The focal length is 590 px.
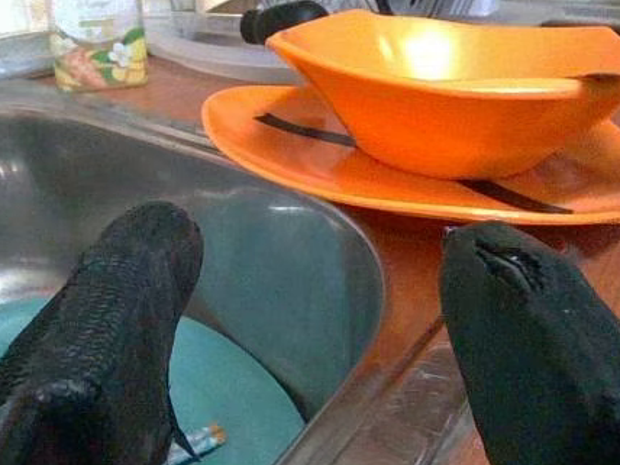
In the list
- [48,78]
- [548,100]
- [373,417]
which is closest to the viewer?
[373,417]

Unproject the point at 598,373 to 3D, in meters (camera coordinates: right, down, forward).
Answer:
(0.030, 0.015, 0.065)

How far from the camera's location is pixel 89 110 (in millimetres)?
396

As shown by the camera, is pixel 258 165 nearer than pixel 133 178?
Yes

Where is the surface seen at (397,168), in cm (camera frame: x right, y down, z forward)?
(4.3, -3.2, 29.3)

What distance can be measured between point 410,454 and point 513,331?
0.09 meters

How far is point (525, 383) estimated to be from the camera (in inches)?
2.97

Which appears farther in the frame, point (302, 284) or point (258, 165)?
point (302, 284)

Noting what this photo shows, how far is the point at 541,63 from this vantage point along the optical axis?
348 millimetres

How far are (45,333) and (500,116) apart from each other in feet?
0.66

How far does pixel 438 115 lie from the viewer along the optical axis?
0.23 meters

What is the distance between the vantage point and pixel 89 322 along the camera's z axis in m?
0.07

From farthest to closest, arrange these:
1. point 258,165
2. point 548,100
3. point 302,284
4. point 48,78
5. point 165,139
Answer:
1. point 48,78
2. point 165,139
3. point 302,284
4. point 258,165
5. point 548,100

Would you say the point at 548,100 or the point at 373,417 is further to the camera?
the point at 548,100

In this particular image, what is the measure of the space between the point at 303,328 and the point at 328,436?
0.16m

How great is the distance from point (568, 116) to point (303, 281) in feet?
0.48

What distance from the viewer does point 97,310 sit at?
6.7 cm

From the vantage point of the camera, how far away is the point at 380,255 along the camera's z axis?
0.802 feet

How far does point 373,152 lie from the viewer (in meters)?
0.30

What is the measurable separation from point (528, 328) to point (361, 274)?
0.18 metres

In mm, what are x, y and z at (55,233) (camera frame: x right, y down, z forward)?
(-190, 1, 427)

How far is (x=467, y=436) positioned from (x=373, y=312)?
6.7cm

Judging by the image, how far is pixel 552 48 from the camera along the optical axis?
1.142 ft
